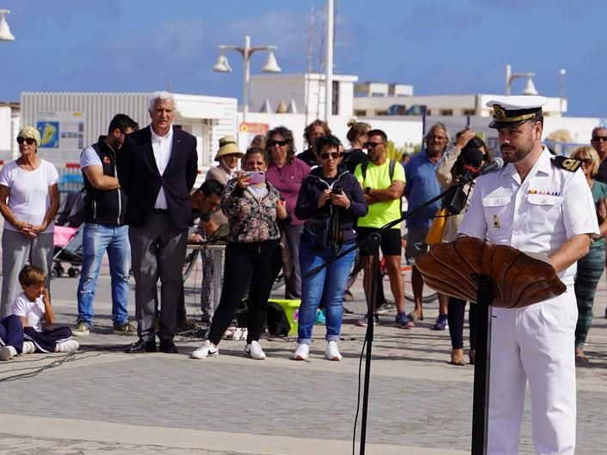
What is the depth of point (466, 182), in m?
6.602
